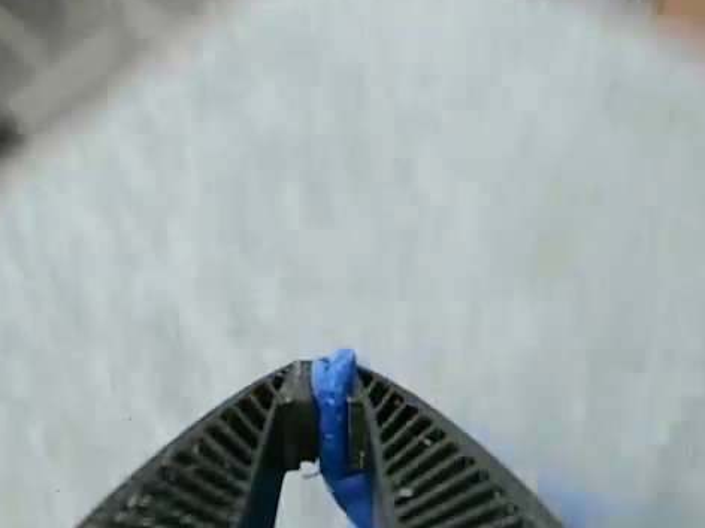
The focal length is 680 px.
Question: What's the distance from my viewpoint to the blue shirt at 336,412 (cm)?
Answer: 12.3 cm.

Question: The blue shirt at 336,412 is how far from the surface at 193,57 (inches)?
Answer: 16.3 in.

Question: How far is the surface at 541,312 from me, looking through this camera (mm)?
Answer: 342 mm.

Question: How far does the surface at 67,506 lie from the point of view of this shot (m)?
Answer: 0.325 m.

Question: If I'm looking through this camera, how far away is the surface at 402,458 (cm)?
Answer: 10.1 cm.

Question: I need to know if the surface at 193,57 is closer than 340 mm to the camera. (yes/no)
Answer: No.

